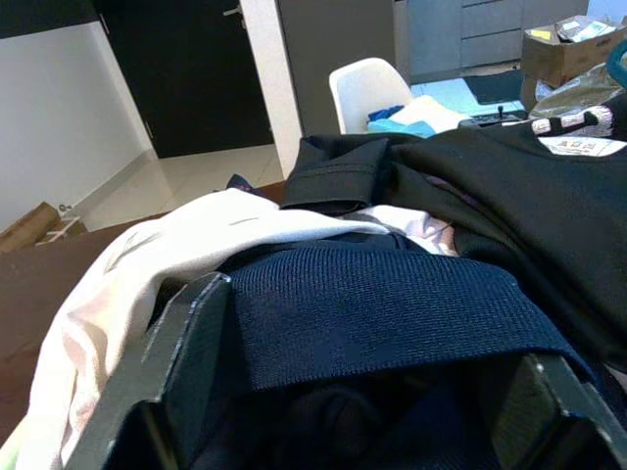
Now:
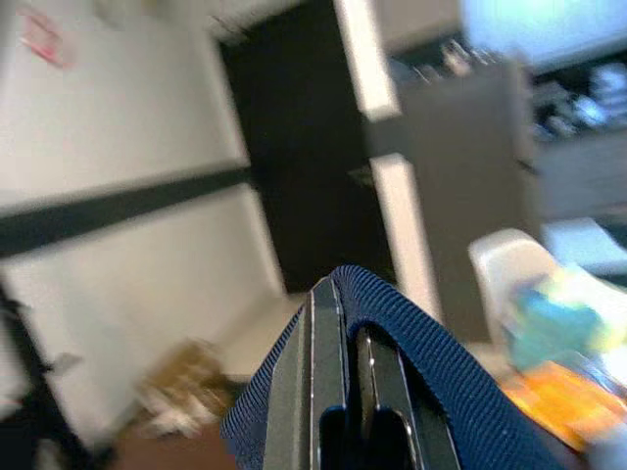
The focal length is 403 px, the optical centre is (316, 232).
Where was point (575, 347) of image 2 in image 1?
hidden
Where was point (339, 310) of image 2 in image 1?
on the gripper
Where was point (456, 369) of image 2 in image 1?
on the gripper
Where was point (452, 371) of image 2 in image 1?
on the gripper
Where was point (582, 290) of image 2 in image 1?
[423, 110]
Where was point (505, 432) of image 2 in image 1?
on the gripper
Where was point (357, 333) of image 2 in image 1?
on the gripper
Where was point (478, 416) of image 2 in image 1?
on the gripper
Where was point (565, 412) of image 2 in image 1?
hidden
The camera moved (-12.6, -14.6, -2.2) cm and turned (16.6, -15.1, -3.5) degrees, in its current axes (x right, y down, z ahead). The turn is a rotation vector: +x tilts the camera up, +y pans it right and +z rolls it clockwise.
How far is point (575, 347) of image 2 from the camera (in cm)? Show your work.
In image 1: hidden, so can't triangulate
Depth by eye: about 91.5 cm
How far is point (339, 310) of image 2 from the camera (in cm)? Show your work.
In image 1: it moves with the camera, so can't triangulate
Depth by eye: about 8.8 cm
